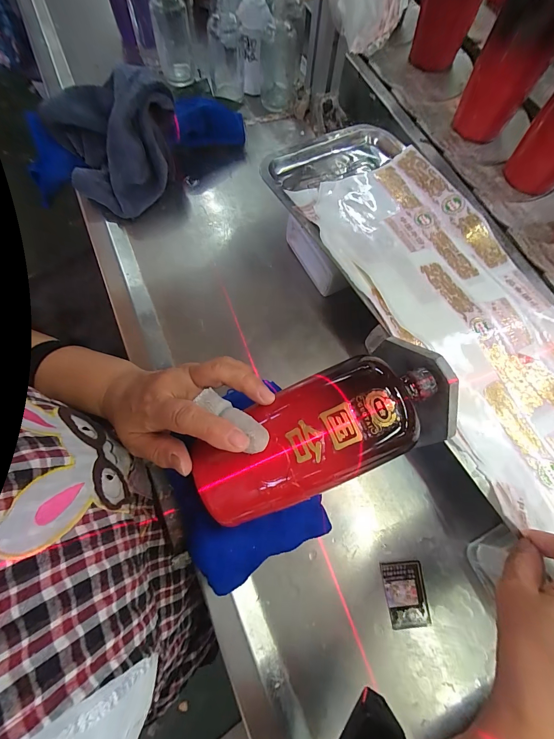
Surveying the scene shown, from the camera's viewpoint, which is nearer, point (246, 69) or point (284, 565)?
point (284, 565)

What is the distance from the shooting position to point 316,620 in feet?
0.944

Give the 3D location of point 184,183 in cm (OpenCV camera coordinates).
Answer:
(-13.2, -26.7, 45.2)

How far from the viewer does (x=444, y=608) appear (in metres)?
0.295

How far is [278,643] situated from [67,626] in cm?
19.1

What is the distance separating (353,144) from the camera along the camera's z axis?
1.369 ft

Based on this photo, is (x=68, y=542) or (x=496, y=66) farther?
(x=496, y=66)

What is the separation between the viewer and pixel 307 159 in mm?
397

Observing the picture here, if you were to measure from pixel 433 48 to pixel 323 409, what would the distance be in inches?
26.10

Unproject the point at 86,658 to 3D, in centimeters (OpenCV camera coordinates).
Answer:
(-10.0, 15.2, 16.6)

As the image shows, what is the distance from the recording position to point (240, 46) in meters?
0.456

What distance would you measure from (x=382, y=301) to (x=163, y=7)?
1.649 feet

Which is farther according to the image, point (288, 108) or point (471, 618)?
point (288, 108)

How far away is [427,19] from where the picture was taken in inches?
19.02

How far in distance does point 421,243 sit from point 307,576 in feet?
1.251

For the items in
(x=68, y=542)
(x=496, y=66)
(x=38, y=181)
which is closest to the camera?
(x=68, y=542)

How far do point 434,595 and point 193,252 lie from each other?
46.4cm

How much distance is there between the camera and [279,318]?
392mm

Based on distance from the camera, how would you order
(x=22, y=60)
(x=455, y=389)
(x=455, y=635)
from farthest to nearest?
(x=22, y=60)
(x=455, y=635)
(x=455, y=389)

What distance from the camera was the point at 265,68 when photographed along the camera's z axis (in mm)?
473

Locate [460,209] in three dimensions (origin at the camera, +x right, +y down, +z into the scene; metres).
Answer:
(0.224, -0.196, 0.386)

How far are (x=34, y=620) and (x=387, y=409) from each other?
0.225 metres

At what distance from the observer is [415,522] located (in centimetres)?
32.3
